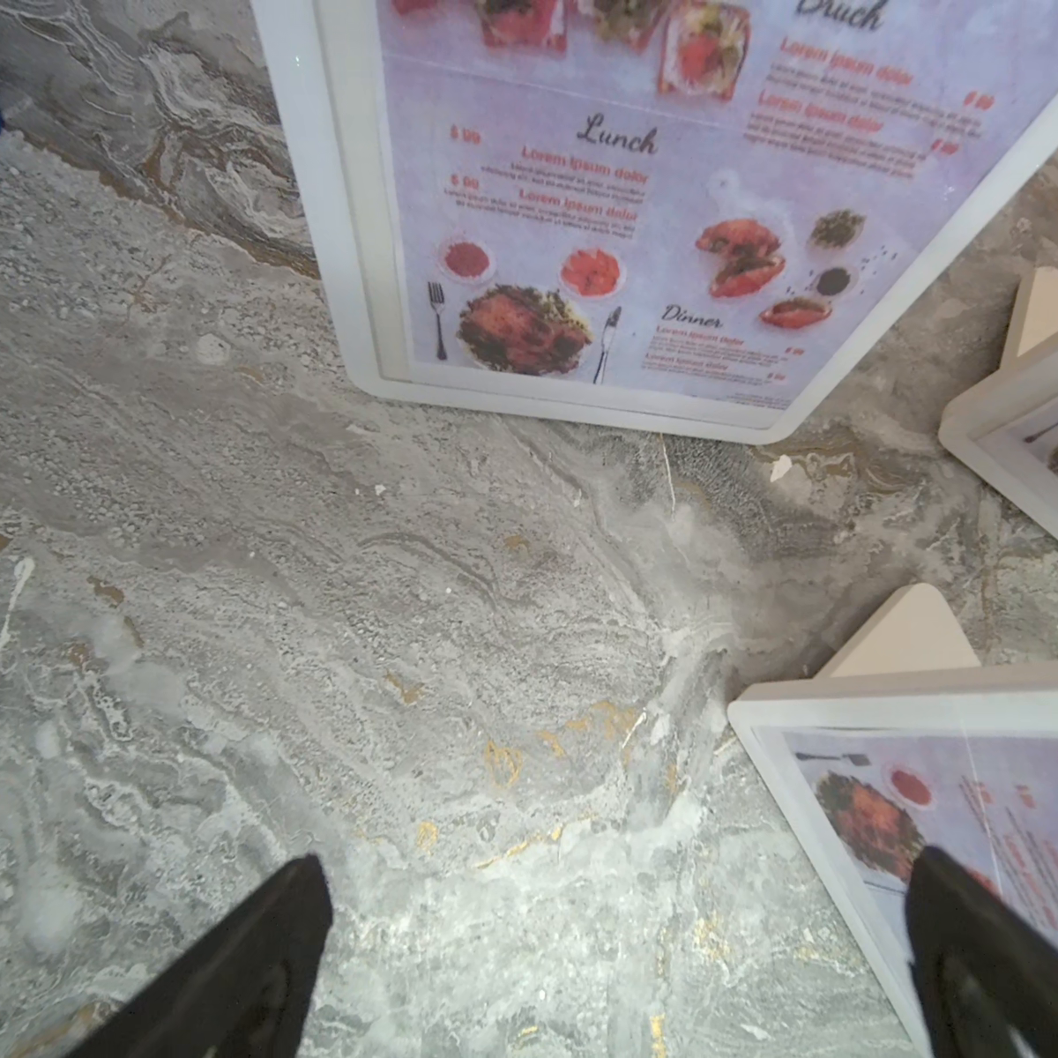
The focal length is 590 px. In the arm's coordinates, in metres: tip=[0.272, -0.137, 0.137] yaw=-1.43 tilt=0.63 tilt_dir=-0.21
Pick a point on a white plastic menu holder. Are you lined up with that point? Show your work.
White plastic menu holder: pixel (672, 189)
Where the gripper would land if lowered straight down: (531, 731)
Offset right in the image ≈ 0.022 m
Offset up in the image ≈ 0.131 m
Image right, in the arm's axes = (cos(yaw), sin(yaw)) = (cos(-1.43), sin(-1.43)) = (0.140, -0.990)
Image up, in the arm's axes = (-sin(yaw), cos(yaw)) = (0.990, 0.140)
Move = offset right · image right + offset up · image up = 0.022 · (0.140, -0.990) + 0.131 · (0.990, 0.140) = (0.133, -0.003) m
New position = tip + move = (0.272, -0.137) + (0.133, -0.003) = (0.405, -0.140) m
Distance to move = √(0.133² + (-0.003)²) = 0.133 m
Lined up (within 0.02 m)? 0.133 ≥ 0.02, so no
